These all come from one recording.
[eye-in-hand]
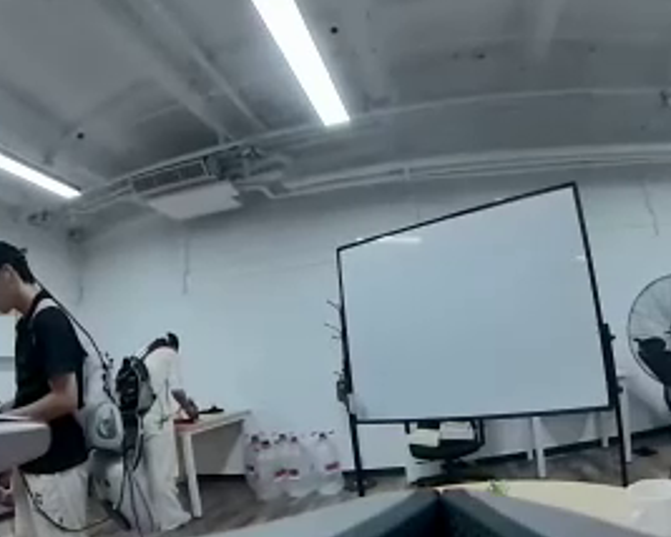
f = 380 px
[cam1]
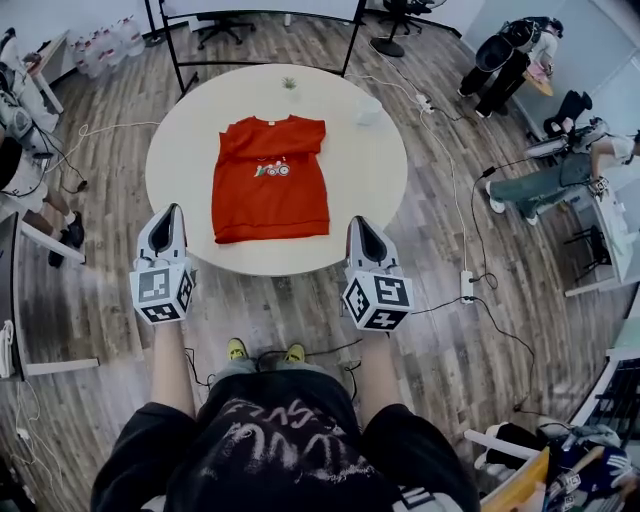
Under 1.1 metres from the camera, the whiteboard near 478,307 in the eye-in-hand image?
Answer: No.
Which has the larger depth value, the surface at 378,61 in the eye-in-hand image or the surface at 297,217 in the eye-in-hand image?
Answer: The surface at 297,217 in the eye-in-hand image is farther.
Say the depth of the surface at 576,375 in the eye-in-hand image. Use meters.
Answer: Approximately 1.16 metres.
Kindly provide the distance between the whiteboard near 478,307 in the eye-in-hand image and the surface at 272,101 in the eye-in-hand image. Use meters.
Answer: Roughly 3.00 metres in a straight line.
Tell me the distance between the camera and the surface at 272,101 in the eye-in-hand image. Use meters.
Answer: That's 3.59 metres.
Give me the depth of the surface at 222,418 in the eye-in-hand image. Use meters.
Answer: Maybe 3.38 metres.
